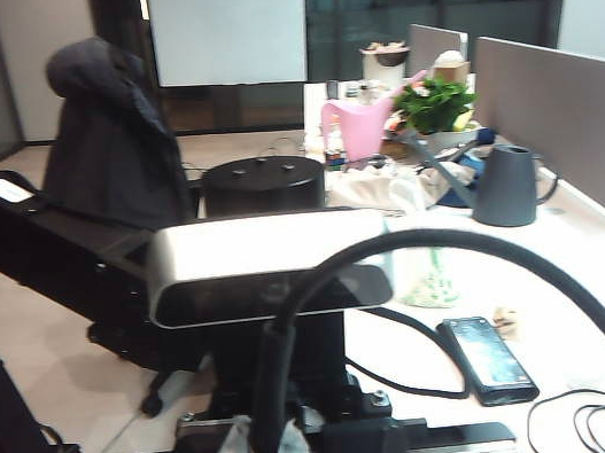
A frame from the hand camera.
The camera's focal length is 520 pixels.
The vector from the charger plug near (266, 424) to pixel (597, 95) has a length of 1.37 m.
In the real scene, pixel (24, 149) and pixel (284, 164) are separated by 5.11 m, point to point.
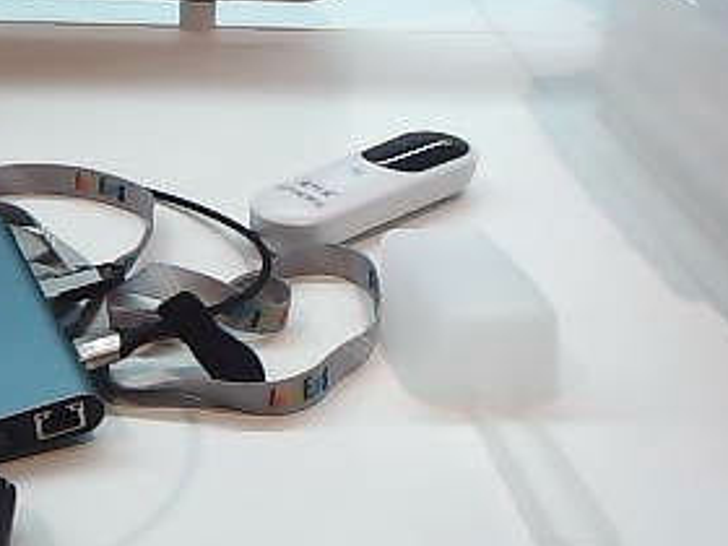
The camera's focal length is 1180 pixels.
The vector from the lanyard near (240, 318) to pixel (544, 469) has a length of 0.12 m.
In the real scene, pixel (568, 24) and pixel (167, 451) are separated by 0.56 m, point to point.
